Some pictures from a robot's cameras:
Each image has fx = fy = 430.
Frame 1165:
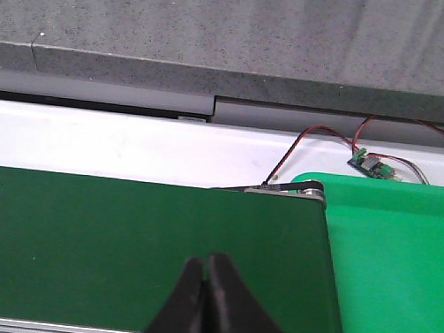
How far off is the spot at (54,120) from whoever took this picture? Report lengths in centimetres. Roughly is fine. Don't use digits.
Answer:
Fifty-six centimetres.
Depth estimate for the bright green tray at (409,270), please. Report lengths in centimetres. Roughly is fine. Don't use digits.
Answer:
Forty-five centimetres.
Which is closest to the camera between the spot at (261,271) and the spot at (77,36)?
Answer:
The spot at (261,271).
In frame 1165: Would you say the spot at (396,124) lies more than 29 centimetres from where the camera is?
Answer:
Yes.
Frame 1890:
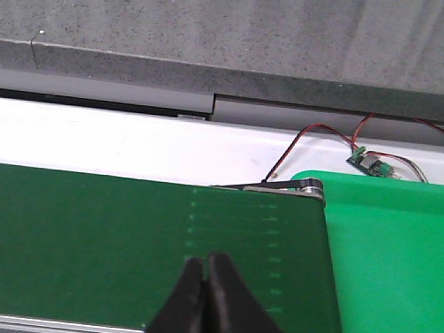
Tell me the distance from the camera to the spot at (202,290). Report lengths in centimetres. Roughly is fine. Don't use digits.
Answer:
Nine centimetres.
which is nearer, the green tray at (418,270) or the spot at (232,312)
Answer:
The spot at (232,312).
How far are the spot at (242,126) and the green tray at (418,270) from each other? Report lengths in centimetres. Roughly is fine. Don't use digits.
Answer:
Twenty-eight centimetres.
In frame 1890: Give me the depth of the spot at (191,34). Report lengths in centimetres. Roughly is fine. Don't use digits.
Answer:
Fifty-eight centimetres.
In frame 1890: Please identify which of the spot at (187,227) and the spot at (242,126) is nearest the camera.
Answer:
The spot at (187,227).
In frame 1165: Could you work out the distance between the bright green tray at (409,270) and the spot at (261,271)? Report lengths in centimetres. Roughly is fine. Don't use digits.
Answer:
Eighteen centimetres.
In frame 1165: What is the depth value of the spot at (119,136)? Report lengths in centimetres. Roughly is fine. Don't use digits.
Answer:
Fifty-six centimetres.
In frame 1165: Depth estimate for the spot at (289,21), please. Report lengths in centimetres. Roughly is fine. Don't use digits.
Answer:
Sixty-four centimetres.
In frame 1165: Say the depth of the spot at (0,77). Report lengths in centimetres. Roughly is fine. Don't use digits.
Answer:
Fifty-six centimetres.
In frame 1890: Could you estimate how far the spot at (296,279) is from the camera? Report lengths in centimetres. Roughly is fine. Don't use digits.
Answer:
Thirty-five centimetres.
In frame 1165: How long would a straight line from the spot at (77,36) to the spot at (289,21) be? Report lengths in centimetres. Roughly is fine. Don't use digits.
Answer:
Thirty centimetres.
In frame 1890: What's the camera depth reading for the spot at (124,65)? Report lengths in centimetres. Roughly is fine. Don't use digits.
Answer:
Fifty-three centimetres.
